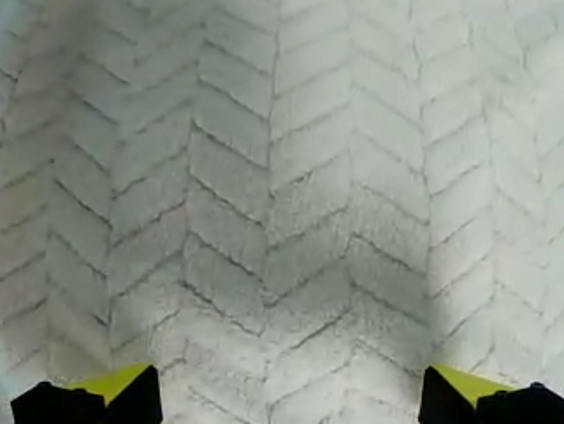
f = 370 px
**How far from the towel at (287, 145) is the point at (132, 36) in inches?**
3.0 in

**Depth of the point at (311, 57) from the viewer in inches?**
4.7 in

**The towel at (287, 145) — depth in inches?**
4.5 in

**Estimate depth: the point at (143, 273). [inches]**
4.3 in

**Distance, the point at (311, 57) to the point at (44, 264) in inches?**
4.6 in

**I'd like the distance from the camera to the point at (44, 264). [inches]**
4.3 in

